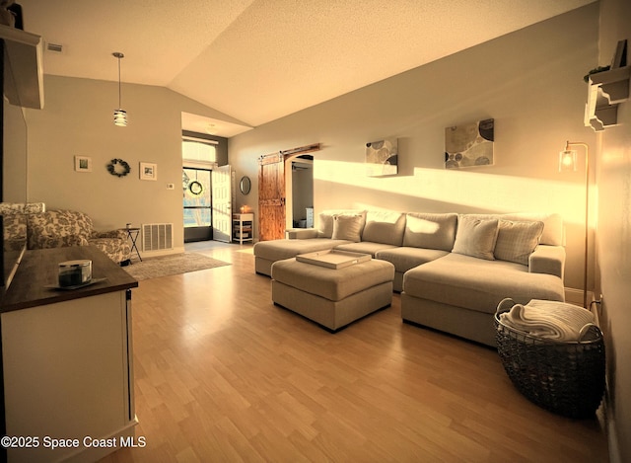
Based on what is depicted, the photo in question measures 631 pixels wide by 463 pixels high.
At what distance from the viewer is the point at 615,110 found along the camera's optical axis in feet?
4.53

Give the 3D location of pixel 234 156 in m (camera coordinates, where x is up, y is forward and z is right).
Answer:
(2.04, 8.02, -2.21)

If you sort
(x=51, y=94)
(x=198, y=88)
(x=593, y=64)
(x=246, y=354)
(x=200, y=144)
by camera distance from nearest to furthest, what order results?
(x=246, y=354)
(x=593, y=64)
(x=51, y=94)
(x=198, y=88)
(x=200, y=144)

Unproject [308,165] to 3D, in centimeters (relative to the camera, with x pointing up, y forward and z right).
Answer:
(224, 1002, -25)

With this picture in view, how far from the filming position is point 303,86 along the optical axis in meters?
5.02

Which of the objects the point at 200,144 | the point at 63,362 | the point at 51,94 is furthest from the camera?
the point at 200,144

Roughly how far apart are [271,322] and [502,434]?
1753mm

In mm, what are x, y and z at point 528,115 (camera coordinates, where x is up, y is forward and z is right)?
(1277, 3236, 2343)

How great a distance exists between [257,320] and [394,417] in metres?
1.49

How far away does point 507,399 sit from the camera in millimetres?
1562

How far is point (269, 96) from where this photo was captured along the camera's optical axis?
556 cm

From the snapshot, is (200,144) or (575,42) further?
(200,144)

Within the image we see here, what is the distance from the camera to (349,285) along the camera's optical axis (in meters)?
2.42

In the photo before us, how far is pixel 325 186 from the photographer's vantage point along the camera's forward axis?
5.57m

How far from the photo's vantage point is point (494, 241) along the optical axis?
9.57 feet

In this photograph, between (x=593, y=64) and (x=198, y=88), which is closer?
(x=593, y=64)

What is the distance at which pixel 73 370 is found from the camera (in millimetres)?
1114

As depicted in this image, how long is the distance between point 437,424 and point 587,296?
266cm

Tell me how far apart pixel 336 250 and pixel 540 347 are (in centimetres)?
250

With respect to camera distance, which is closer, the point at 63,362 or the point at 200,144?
the point at 63,362

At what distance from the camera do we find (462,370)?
6.01ft

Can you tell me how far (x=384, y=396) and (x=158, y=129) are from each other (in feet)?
20.1

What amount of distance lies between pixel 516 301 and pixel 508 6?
9.60ft
